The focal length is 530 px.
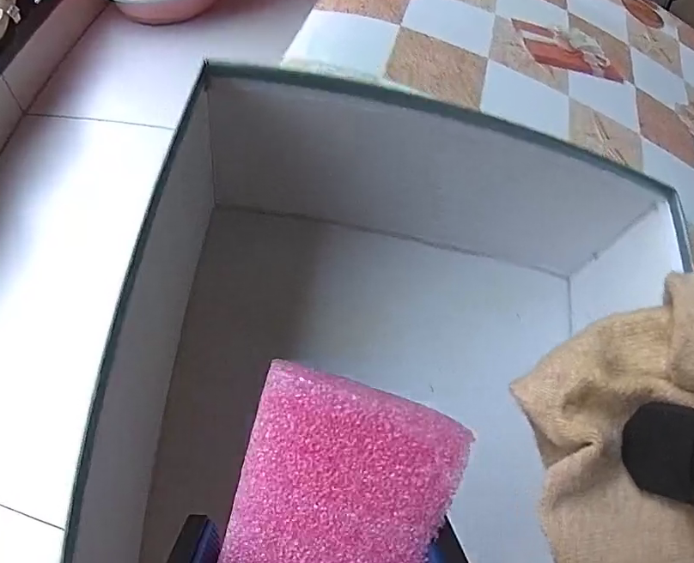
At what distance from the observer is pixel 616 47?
40.4 cm

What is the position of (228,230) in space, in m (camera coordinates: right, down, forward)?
(-0.058, -0.027, 0.260)

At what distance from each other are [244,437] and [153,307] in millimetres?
79

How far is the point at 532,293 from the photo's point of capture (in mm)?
277

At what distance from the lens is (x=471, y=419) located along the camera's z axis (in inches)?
9.47

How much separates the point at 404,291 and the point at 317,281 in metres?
0.04

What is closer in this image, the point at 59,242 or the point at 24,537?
the point at 24,537

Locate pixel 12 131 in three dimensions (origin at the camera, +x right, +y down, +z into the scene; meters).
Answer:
(-0.682, -0.354, 0.922)

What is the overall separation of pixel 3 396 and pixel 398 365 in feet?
2.47

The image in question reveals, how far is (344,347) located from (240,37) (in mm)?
1088

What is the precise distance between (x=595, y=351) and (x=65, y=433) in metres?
0.80

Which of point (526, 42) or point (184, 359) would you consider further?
point (526, 42)

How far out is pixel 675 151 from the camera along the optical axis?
363mm

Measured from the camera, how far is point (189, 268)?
0.23 m

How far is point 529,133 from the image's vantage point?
195 mm

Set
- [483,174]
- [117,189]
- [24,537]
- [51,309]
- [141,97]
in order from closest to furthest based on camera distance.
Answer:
1. [483,174]
2. [24,537]
3. [51,309]
4. [117,189]
5. [141,97]

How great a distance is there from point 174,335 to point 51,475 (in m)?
0.65

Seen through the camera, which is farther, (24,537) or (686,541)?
(24,537)

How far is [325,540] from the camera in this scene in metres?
0.09

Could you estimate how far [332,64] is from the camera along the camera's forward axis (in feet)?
1.07

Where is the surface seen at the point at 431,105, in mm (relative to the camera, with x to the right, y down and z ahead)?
(32, -68, 191)

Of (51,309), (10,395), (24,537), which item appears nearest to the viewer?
(24,537)

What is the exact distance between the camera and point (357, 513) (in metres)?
0.10
